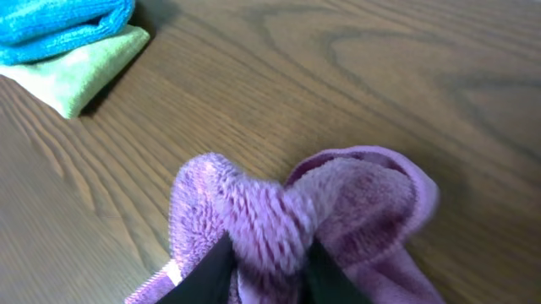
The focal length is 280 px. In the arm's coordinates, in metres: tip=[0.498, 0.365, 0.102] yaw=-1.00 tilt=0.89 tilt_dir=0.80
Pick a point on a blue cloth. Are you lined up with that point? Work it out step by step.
Blue cloth: pixel (47, 26)
Going straight down, the gripper lands at: (267, 251)
Gap right in the picture ~ -0.246 m
Gap up in the picture ~ 0.222 m
Picture right, in the arm's axes = (cos(yaw), sin(yaw)) = (cos(-1.00), sin(-1.00)) = (0.540, -0.841)
Picture up, in the arm's axes = (-sin(yaw), cos(yaw)) = (0.841, 0.540)
Move = gap right * picture right + gap up * picture up = -0.246 * (0.540, -0.841) + 0.222 * (0.841, 0.540) = (0.054, 0.327) m
Goal = tip + move = (0.498, 0.365) + (0.054, 0.327) = (0.552, 0.692) m
Length of the move = sqrt(0.054**2 + 0.327**2) = 0.331 m
Lined up (within 0.02 m)? 0.331 >= 0.02, so no
